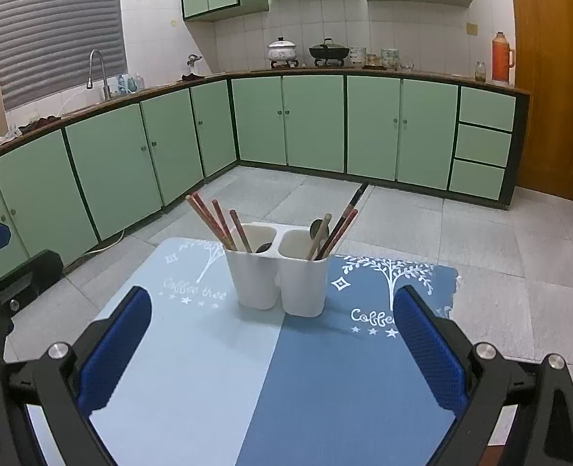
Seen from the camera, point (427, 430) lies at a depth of 271 millimetres.
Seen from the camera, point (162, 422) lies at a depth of 296 millimetres.
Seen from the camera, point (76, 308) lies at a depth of 1102 millimetres.
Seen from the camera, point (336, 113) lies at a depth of 1816 millimetres.
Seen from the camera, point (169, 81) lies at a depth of 2132 millimetres.
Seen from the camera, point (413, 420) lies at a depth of 288 millimetres.
